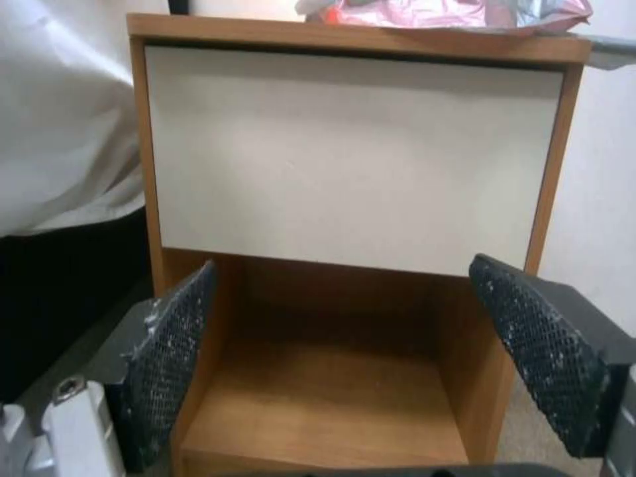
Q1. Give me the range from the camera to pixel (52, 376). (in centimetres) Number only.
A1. 34.4

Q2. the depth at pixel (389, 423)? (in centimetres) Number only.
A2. 46.9

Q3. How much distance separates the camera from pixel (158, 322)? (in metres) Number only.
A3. 0.091

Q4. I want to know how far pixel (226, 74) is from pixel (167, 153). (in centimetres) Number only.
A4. 8.4

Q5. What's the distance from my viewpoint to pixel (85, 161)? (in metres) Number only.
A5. 0.315

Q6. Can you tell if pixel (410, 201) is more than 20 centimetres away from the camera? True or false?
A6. true

